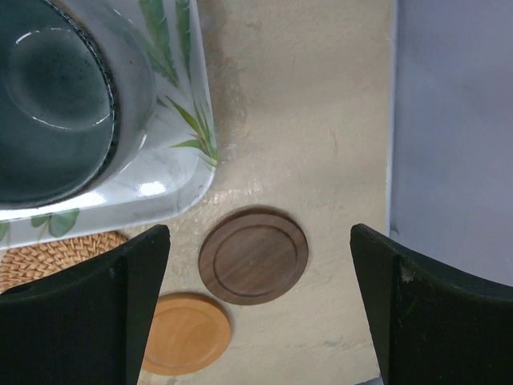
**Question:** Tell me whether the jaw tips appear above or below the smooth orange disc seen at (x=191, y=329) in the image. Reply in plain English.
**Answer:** The jaw tips appear above the smooth orange disc seen at (x=191, y=329) in the image.

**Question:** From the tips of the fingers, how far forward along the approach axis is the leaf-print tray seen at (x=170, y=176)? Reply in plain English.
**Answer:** About 66 mm, forward only.

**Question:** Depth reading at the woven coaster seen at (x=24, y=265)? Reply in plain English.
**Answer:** Depth: 219 mm.

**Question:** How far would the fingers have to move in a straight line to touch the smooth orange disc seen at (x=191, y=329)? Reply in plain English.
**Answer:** The smooth orange disc seen at (x=191, y=329) is 167 mm away.

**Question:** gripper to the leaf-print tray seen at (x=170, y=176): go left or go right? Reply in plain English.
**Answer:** Going by the photo, left.

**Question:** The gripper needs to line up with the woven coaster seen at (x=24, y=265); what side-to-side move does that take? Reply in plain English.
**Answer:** About 166 mm left.

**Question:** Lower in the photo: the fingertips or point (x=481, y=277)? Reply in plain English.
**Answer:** Point (x=481, y=277) is lower in the photo.

